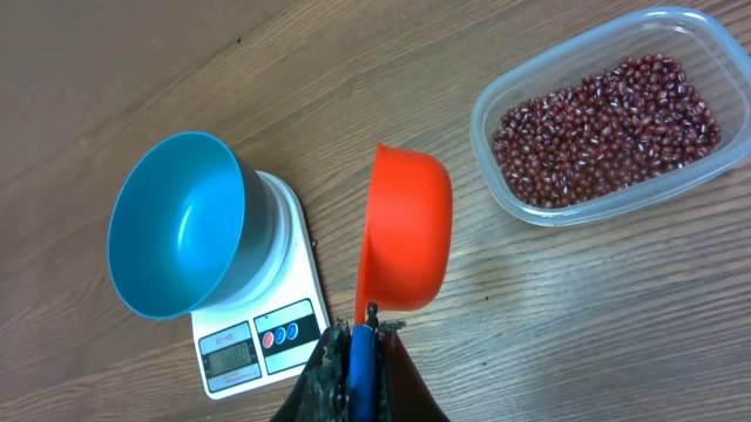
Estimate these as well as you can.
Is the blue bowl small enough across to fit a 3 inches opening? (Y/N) N
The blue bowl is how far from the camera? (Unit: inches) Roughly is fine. 16
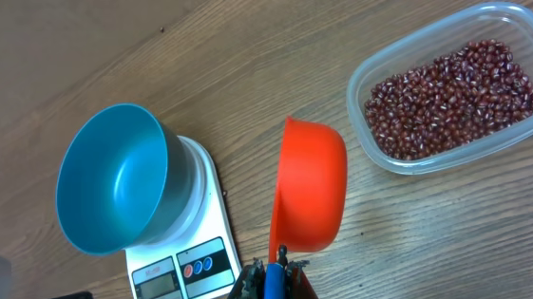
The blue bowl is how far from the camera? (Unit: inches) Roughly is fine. 16
